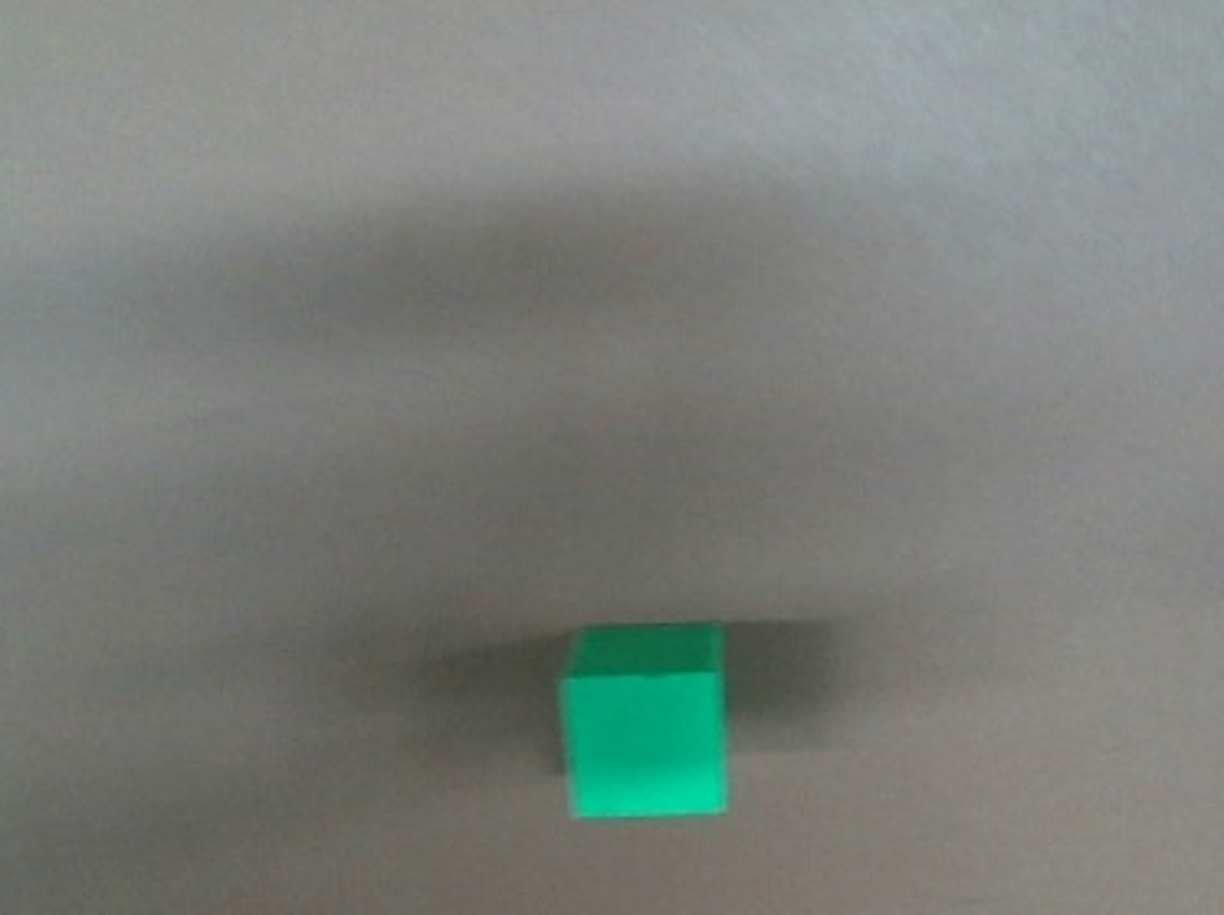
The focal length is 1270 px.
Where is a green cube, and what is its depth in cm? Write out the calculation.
Location: (641, 693)
Opposite edges: (641, 628), (646, 815)
Size in the image = √((646 − 641)² + (815 − 628)²) = 187 px
Real size ≈ 4.5 cm
Depth = focal length × real size ÷ size in the image = 1270 × 4.5 ÷ 187 = 30.6 cm
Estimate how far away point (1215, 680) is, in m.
0.319
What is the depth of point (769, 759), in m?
0.327
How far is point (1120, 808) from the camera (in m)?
0.329
